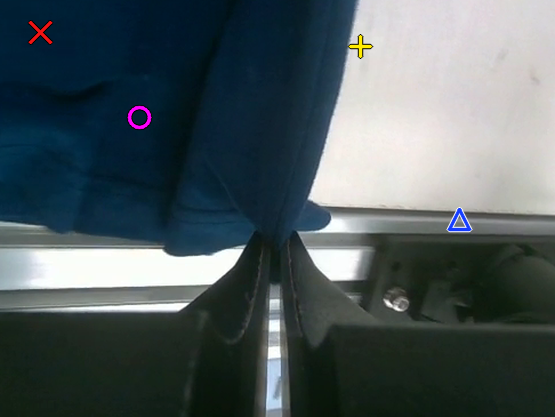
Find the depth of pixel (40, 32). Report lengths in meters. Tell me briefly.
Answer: Estimated at 0.141 m.
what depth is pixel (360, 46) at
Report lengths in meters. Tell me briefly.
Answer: Roughly 0.198 m from the viewpoint.
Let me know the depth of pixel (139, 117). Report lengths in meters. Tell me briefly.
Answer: Somewhere near 0.173 m.
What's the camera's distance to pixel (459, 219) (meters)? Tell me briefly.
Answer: Its depth is about 0.266 m.
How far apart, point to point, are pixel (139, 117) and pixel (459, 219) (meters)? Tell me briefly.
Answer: ~0.192 m
